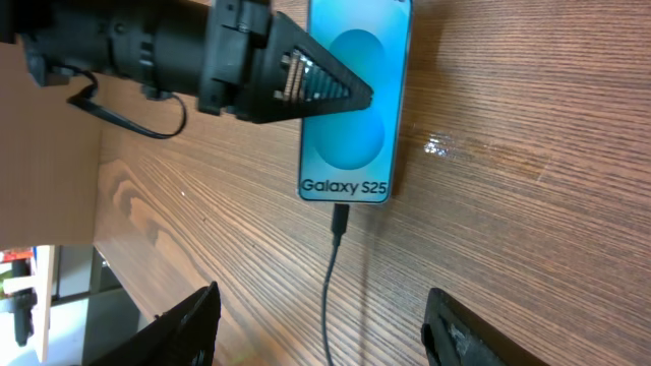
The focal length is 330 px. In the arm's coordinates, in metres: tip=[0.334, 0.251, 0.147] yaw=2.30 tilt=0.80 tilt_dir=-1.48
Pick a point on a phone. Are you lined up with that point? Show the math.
Phone: at (356, 153)
Going straight down, the gripper lands at: (475, 237)
Offset right in the picture ≈ -0.065 m
Offset up in the picture ≈ 0.056 m
Picture right, in the arm's axes = (cos(yaw), sin(yaw)) = (cos(2.30), sin(2.30)) = (-0.666, 0.746)
Picture up, in the arm's axes = (-sin(yaw), cos(yaw)) = (-0.746, -0.666)
Move = offset right × picture right + offset up × picture up = -0.065 × (-0.666, 0.746) + 0.056 × (-0.746, -0.666) = (0.002, -0.086) m
New position = tip + move = (0.334, 0.251) + (0.002, -0.086) = (0.336, 0.165) m
Distance to move = √(0.002² + (-0.086)²) = 0.086 m
Lined up (within 0.02 m)? 0.086 ≥ 0.02, so no
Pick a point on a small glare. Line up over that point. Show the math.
Small glare: at (437, 144)
Going straight down, the gripper lands at: (475, 237)
Offset right in the picture ≈ -0.025 m
Offset up in the picture ≈ 0.063 m
Picture right, in the arm's axes = (cos(yaw), sin(yaw)) = (cos(2.30), sin(2.30)) = (-0.666, 0.746)
Picture up, in the arm's axes = (-sin(yaw), cos(yaw)) = (-0.746, -0.666)
Move = offset right × picture right + offset up × picture up = -0.025 × (-0.666, 0.746) + 0.063 × (-0.746, -0.666) = (-0.030, -0.061) m
New position = tip + move = (0.334, 0.251) + (-0.030, -0.061) = (0.304, 0.190) m
Distance to move = √((-0.030)² + (-0.061)²) = 0.068 m
Already lined up (within 0.02 m)? 0.068 ≥ 0.02, so no
